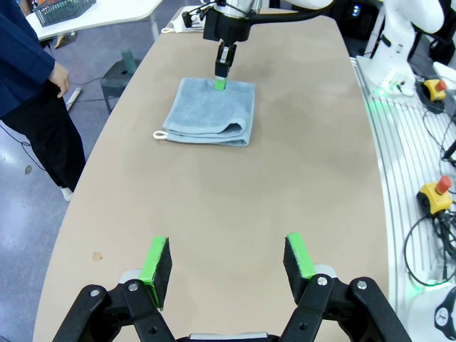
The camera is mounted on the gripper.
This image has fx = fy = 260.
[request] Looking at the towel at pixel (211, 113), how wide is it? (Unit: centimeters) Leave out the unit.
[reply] 18.1
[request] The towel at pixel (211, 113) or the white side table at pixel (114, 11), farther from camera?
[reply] white side table
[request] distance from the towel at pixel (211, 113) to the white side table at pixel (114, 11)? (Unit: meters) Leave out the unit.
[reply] 0.857
